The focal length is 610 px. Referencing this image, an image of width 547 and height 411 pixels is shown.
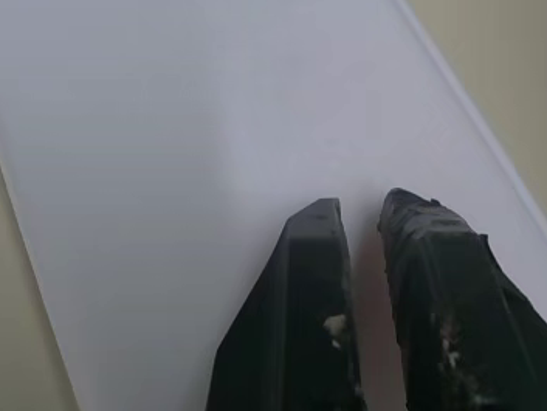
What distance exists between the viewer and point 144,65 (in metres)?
0.111

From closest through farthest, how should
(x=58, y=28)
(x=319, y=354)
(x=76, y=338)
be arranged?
(x=319, y=354) → (x=76, y=338) → (x=58, y=28)

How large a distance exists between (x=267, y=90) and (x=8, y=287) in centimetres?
5.7

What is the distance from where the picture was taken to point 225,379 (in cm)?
6.4

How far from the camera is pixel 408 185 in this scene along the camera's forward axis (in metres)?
0.107

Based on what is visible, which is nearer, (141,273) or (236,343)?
(236,343)

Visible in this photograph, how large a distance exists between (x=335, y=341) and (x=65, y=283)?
0.052 meters

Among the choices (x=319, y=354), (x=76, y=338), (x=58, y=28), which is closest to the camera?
(x=319, y=354)

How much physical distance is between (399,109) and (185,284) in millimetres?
50

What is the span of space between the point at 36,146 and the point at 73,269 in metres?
0.024

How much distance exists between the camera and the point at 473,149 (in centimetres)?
11.4

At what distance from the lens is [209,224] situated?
0.333 feet

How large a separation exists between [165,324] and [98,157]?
31mm

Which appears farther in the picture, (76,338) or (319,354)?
(76,338)

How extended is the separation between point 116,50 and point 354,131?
46 mm

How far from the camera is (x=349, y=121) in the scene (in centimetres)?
11.0

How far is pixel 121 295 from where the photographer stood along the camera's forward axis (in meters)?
0.096

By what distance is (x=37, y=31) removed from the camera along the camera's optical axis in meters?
0.117

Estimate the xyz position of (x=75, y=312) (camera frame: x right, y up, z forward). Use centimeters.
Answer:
(-3.0, -1.6, 9.6)

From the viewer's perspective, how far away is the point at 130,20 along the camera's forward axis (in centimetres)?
11.4

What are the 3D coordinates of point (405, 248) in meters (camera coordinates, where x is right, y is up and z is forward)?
(0.017, -0.006, 0.078)

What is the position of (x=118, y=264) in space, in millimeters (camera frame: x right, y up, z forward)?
(-24, -9, 98)

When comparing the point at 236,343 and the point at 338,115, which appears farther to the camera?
the point at 338,115
